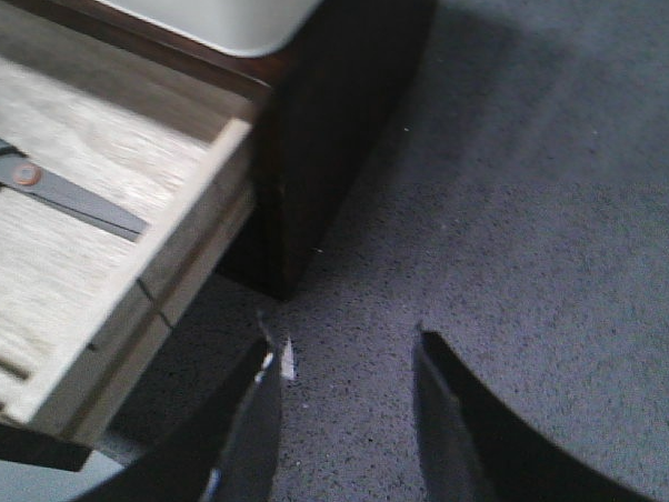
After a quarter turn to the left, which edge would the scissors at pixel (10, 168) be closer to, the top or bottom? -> bottom
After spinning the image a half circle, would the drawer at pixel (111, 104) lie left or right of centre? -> right
